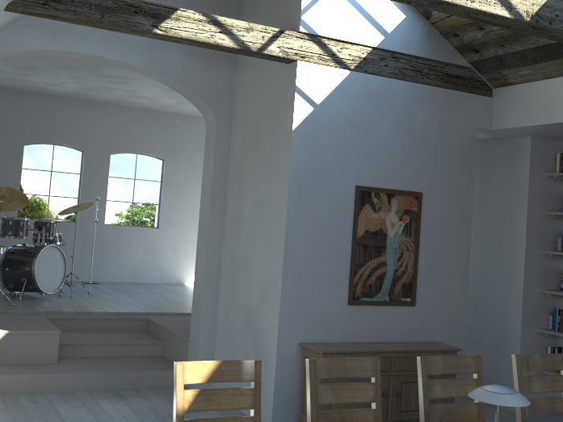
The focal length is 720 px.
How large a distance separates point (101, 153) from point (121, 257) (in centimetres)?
176

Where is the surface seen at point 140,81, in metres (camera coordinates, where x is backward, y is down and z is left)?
(-9.45, -1.74, 1.89)

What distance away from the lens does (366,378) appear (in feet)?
19.7

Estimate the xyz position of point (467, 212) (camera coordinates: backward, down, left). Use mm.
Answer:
(-6936, 12, -1777)

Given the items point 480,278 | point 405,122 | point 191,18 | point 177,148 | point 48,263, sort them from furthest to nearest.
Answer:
1. point 177,148
2. point 48,263
3. point 480,278
4. point 405,122
5. point 191,18

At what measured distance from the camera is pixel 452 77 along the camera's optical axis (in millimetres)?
6844

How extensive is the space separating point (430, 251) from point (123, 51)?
3.42 meters

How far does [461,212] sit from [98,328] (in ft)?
13.9

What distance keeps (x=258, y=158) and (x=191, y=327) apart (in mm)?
1904

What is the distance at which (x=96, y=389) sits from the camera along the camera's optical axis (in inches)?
268

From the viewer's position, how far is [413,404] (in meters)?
6.24

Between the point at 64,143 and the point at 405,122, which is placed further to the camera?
the point at 64,143

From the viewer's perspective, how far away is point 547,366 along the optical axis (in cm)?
471

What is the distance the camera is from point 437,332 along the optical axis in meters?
6.79

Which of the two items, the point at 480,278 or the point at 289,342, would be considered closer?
the point at 289,342

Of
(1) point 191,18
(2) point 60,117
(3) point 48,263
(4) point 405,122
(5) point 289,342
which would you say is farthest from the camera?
(2) point 60,117

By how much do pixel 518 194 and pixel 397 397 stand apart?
8.51 feet

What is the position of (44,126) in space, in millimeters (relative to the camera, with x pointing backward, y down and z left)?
(-11219, -1347, 3776)

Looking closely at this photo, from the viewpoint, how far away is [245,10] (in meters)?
7.03

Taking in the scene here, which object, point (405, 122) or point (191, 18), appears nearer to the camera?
point (191, 18)

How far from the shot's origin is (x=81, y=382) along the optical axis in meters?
6.75

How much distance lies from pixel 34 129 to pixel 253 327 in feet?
21.1

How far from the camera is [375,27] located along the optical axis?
6388 mm
